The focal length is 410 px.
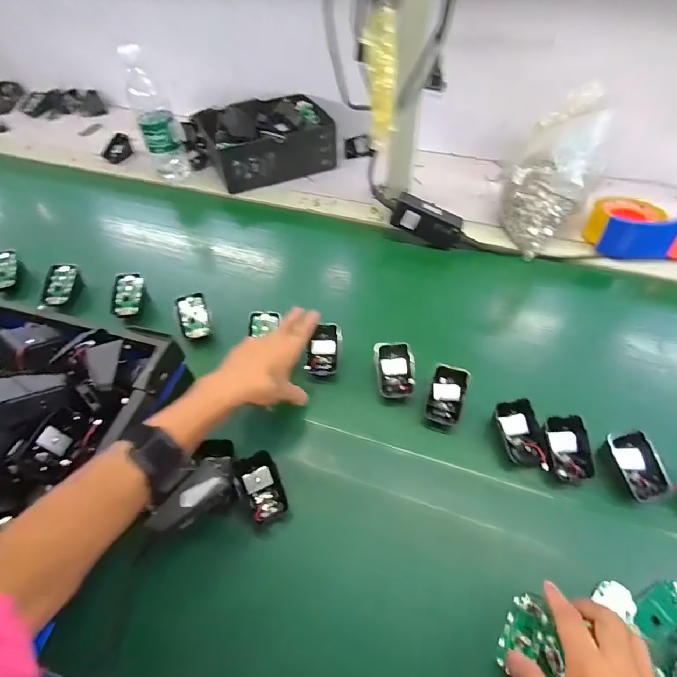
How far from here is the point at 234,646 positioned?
1.420ft

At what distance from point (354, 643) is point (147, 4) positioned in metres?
1.826

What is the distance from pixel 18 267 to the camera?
0.672 m

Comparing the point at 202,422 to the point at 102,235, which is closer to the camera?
the point at 202,422

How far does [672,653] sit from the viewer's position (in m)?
0.352

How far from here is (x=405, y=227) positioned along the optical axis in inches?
26.62

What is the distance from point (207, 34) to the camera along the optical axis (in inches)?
58.69

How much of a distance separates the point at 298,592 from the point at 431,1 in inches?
28.20

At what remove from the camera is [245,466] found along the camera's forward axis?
0.433 meters

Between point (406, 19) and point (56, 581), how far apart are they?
0.671 m

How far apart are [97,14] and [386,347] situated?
58.88 inches

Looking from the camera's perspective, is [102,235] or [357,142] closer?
[357,142]

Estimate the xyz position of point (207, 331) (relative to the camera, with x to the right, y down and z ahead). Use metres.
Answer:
(-0.185, -0.010, 0.580)

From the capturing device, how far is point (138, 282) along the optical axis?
2.035ft

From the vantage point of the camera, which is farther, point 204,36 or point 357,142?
point 204,36

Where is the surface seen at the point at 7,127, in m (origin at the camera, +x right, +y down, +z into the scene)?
(-0.847, -0.540, 1.046)

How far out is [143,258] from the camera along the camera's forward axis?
0.774 meters

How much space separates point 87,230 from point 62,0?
0.678 metres

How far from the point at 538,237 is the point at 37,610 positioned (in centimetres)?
75.8

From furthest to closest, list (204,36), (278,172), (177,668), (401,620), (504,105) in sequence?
(204,36) > (504,105) > (278,172) > (401,620) > (177,668)

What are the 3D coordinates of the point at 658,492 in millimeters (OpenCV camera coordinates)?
(339, 163, 433)

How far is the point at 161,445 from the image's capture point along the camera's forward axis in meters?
0.341

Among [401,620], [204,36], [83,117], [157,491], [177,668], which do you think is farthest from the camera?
[204,36]
